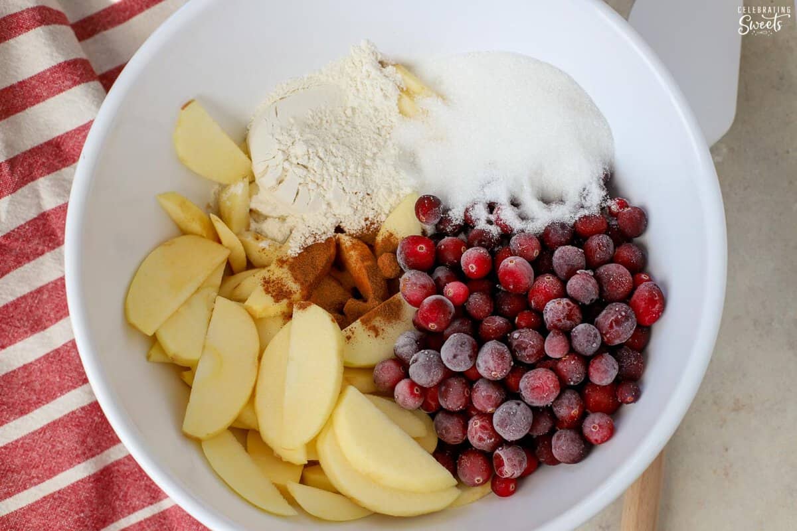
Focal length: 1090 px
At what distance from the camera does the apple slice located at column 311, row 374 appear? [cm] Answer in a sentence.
The range from the camera to the apple slice located at column 311, row 374 is 48.9 cm.
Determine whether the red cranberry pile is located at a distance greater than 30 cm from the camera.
Yes.
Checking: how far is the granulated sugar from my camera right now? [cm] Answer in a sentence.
From the viewpoint of this photo, the granulated sugar is 53.5 cm away.
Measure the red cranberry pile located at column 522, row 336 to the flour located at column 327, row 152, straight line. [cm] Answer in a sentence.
Measured point to point, the red cranberry pile located at column 522, row 336 and the flour located at column 327, row 152 are 13.0 cm apart.
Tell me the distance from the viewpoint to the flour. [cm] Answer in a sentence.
Looking through the camera, the flour is about 52.6 cm away.
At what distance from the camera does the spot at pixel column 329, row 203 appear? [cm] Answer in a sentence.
The spot at pixel column 329, row 203 lies at roughly 52.9 cm from the camera.
